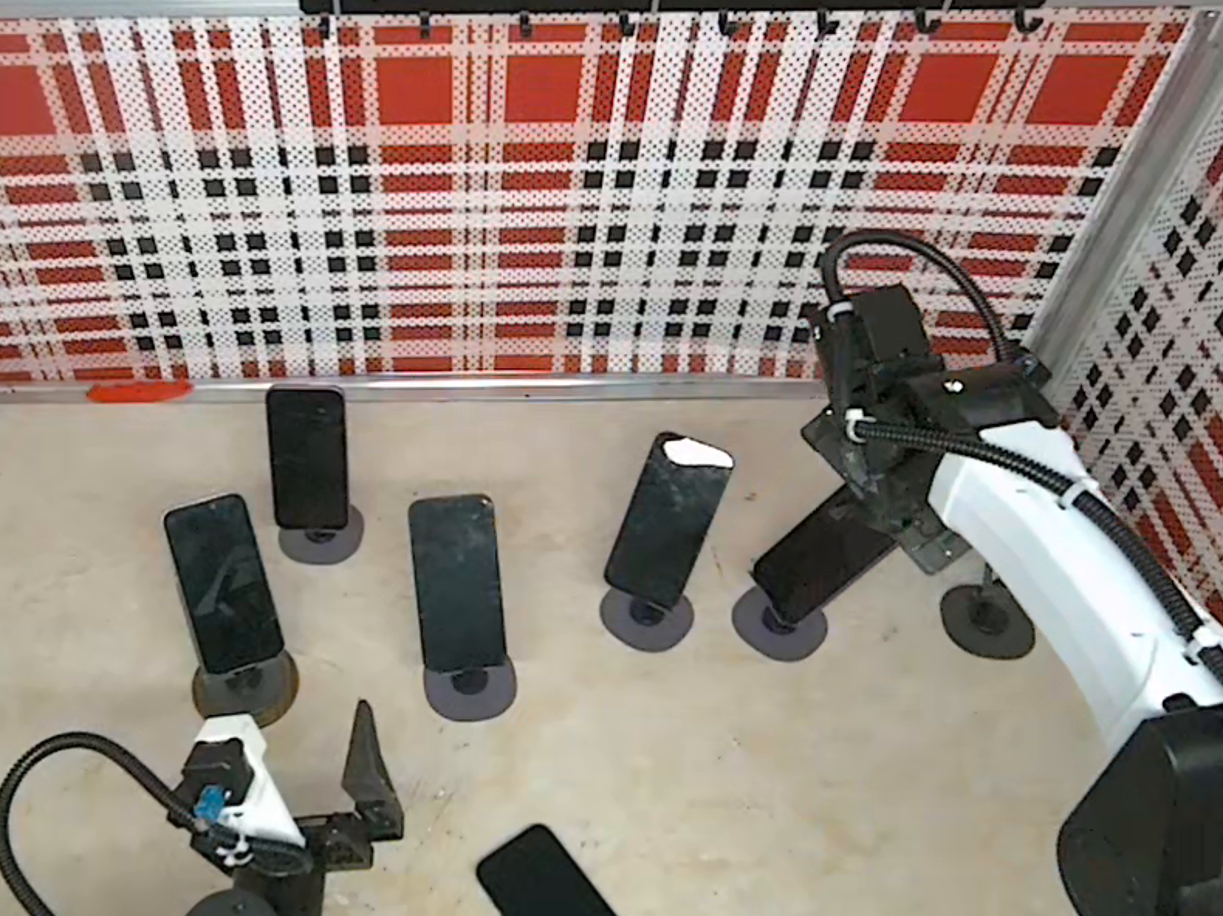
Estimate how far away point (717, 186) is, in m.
1.100
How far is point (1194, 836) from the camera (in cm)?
47.3
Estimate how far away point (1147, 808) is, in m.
0.479
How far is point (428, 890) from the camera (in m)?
0.889
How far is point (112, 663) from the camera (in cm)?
102.7
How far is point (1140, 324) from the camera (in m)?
1.089
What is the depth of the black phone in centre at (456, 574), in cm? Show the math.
Actual size ≈ 13.7 cm
Opposite edges: (448, 492), (464, 657)
Size in pixels = √((464 − 448)² + (657 − 492)²) = 166 px
Focal length ≈ 1130 px
Depth = focal length × actual size / size in pixels = 1130 × 13.7 / 166 = 93.3 cm
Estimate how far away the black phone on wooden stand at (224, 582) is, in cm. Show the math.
Actual size ≈ 14.2 cm
Opposite edges: (203, 498), (244, 665)
Size in pixels = √((244 − 203)² + (665 − 498)²) = 172 px
Depth = focal length × actual size / size in pixels = 1130 × 14.2 / 172 = 93.3 cm
